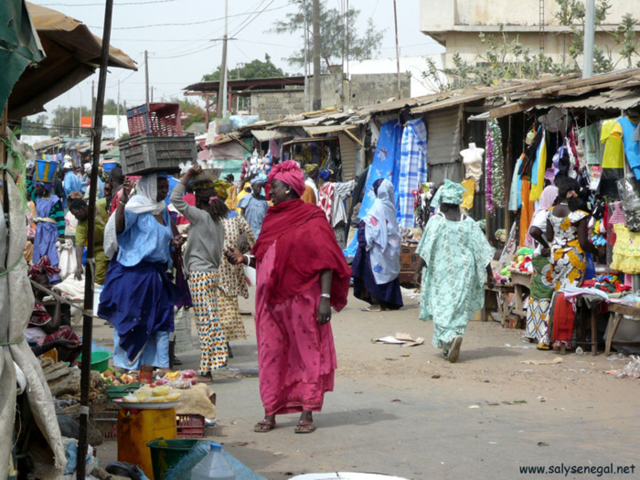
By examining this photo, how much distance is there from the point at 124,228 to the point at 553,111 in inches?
257

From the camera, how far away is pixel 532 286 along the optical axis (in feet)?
35.3

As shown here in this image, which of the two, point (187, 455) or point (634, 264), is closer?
point (187, 455)

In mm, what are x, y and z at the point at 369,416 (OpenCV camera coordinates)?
(398, 1409, 7336)

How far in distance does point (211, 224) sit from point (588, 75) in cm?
825

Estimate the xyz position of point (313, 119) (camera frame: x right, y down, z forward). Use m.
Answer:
(-0.17, -2.95, 22.42)

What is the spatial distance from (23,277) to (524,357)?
7331 mm

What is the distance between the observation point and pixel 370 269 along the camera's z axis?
555 inches

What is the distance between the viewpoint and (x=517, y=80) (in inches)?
696

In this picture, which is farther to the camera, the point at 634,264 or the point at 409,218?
the point at 409,218

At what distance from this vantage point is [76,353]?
22.9 feet

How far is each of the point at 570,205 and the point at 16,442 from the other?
7301 mm

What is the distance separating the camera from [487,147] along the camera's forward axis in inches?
559

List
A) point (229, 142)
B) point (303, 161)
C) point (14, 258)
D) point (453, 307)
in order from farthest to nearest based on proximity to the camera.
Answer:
point (229, 142)
point (303, 161)
point (453, 307)
point (14, 258)

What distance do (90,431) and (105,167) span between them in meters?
29.8

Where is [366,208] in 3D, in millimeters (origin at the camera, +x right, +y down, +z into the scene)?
(807, -559, 16047)

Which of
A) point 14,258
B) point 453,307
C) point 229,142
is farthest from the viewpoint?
point 229,142

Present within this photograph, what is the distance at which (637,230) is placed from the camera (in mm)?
9828

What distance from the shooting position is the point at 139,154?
7.77 m

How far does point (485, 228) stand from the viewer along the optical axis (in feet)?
50.2

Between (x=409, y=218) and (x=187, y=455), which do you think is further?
(x=409, y=218)

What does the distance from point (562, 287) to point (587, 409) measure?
289cm

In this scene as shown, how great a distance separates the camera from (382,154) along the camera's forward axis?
18078mm
